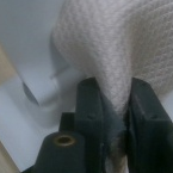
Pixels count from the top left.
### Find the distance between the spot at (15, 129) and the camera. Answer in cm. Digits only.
13.5

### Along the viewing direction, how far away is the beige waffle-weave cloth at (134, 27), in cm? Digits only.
8.8

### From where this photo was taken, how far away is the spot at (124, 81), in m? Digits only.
0.088

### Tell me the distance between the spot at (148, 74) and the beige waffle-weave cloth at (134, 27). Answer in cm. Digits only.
2.7

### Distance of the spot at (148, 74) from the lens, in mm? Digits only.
108

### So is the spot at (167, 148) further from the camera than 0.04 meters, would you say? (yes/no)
Yes.

